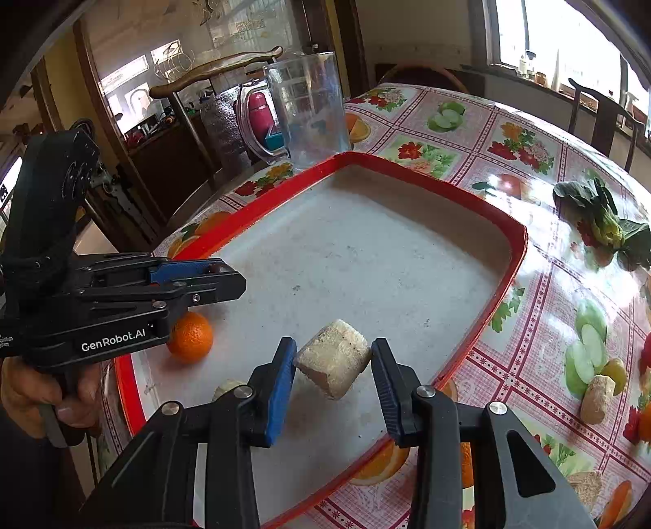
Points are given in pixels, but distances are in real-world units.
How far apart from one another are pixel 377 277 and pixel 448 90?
1.273 ft

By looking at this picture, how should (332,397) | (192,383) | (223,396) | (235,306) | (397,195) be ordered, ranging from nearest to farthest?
1. (223,396)
2. (332,397)
3. (192,383)
4. (235,306)
5. (397,195)

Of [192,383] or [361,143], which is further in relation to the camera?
[361,143]

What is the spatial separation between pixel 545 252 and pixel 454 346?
13.7 cm

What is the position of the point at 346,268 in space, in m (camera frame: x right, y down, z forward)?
(0.010, -0.009, 0.186)

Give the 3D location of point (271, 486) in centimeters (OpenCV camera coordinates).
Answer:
(-3.4, 11.5, 10.1)

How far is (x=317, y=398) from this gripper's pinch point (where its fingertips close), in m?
0.03

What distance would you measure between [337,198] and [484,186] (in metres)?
0.17

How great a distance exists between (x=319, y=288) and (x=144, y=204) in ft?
3.86

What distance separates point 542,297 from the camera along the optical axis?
0.14 metres

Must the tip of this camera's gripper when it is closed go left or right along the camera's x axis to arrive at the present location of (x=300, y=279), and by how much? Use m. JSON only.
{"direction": "left", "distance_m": 0.025}

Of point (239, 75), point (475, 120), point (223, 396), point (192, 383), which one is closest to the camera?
point (223, 396)

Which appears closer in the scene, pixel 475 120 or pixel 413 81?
pixel 475 120

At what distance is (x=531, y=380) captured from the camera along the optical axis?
11.0cm

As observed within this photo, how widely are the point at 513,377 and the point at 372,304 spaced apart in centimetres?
10.7

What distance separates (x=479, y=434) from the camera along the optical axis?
2.43 inches

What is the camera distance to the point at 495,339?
5.25 inches

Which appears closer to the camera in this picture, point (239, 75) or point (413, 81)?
point (239, 75)

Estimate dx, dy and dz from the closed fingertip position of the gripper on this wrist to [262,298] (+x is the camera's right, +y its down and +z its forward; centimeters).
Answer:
(-5.3, -2.3, 5.3)

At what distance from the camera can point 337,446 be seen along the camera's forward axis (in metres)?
0.11

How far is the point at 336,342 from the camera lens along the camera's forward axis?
0.11 meters

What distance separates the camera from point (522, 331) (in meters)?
0.13

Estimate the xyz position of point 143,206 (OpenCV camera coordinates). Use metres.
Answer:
(-0.884, -0.346, 0.889)

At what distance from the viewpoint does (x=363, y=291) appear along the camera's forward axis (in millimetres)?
171

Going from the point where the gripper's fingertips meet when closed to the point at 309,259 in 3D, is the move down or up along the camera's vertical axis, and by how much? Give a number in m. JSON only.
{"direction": "up", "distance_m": 0.052}

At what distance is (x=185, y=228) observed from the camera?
0.27 meters

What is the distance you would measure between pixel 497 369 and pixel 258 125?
18.81 inches
